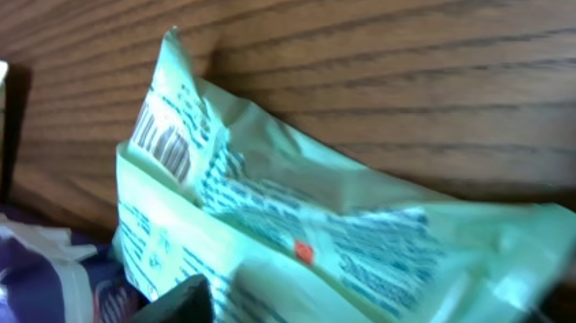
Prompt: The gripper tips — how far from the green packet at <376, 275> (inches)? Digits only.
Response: 0.3

